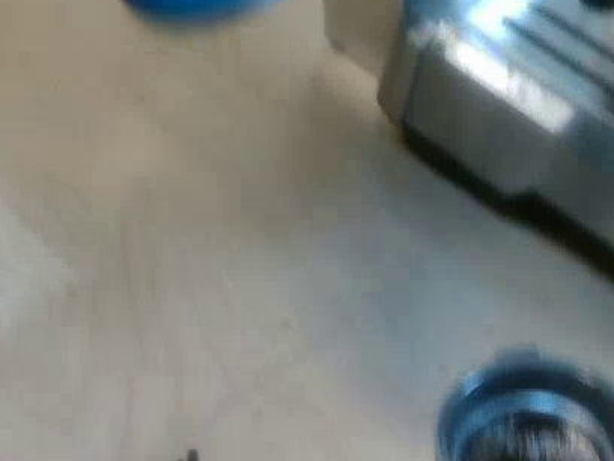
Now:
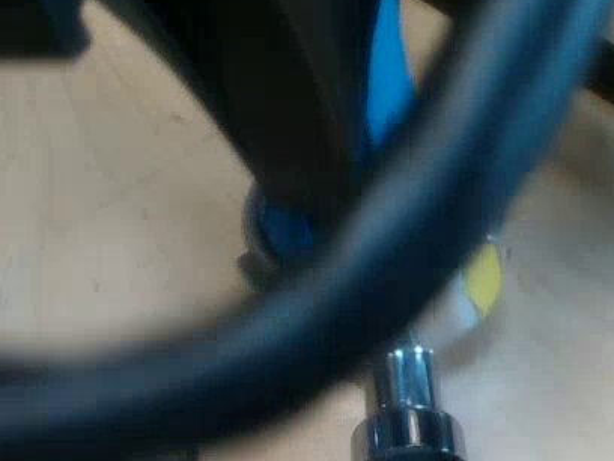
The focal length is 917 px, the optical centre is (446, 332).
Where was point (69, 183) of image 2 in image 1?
[194, 387]
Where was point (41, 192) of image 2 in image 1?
[169, 395]
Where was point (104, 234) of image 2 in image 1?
[224, 439]
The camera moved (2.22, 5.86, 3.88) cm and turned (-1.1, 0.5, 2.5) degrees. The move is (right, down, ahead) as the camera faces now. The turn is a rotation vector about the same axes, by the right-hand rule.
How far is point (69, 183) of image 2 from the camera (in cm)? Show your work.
Same point in image 1: (194, 387)
Lens distortion: small
Without the rotation = (194, 387) rotated by (1.1, -0.5, -2.5) degrees = (188, 381)
Parallax in y = 381 - 183 = 198 px
Pixels from centre = 381 - 332 = 49 px
Depth = (focal length × move down - pixels from centre × move ahead) / parallax = (917 × 5.86 - 49 × 3.88) / 198 = (5373.62 - 190.12) / 198 = 5183.5 / 198 = 26.2 cm
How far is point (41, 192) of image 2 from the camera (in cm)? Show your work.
Same point in image 1: (169, 395)
Lens distortion: small
Without the rotation = (169, 395) rotated by (1.1, -0.5, -2.5) degrees = (163, 390)
Parallax in y = 390 - 192 = 198 px
Pixels from centre = 390 - 332 = 58 px
Depth = (focal length × move down - pixels from centre × move ahead) / parallax = (917 × 5.86 - 58 × 3.88) / 198 = (5373.62 - 225.04) / 198 = 5148.58 / 198 = 26.0 cm
